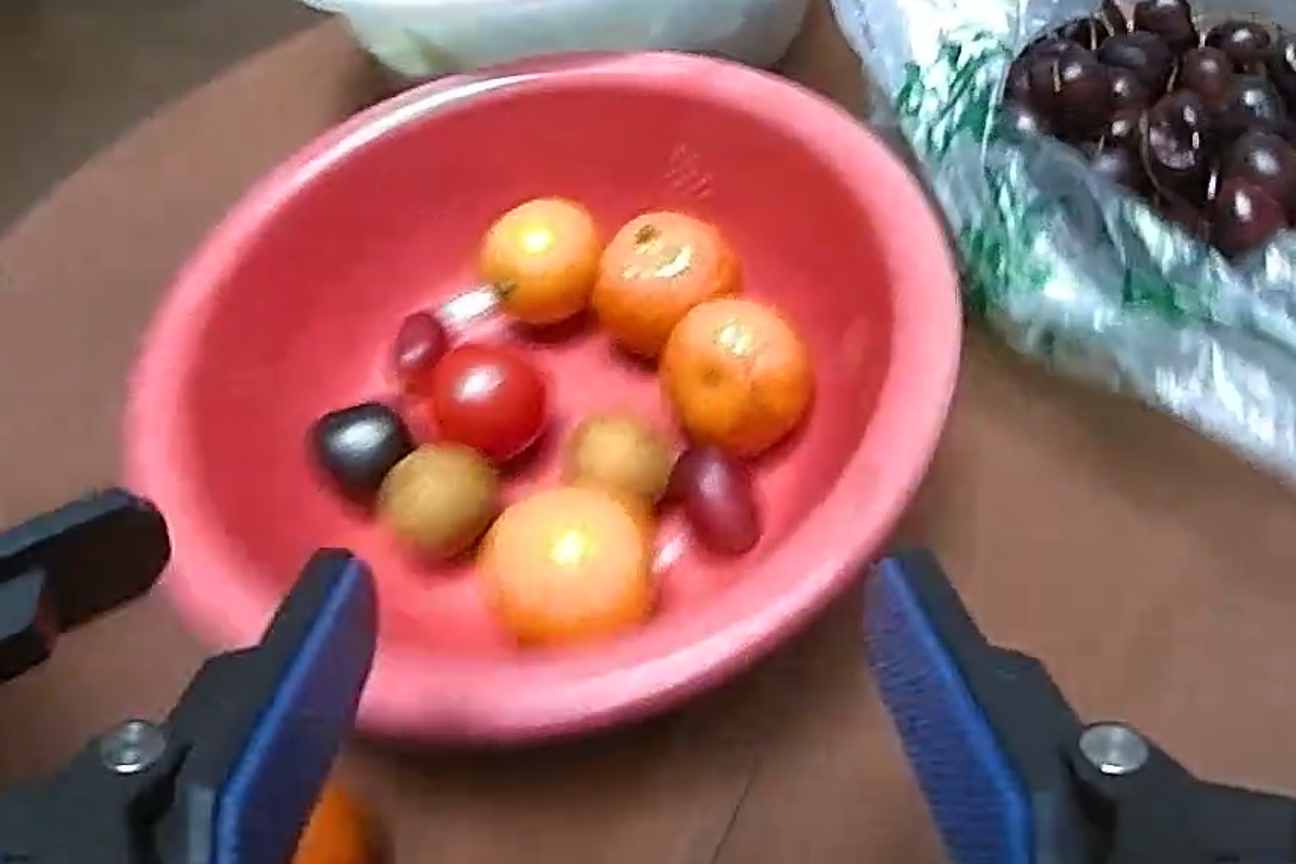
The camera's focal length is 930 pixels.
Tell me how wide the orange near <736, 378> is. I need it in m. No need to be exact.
0.03m

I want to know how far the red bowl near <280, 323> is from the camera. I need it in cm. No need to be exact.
24cm

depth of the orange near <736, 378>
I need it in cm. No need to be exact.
21cm

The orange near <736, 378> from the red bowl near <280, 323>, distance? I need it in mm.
124mm

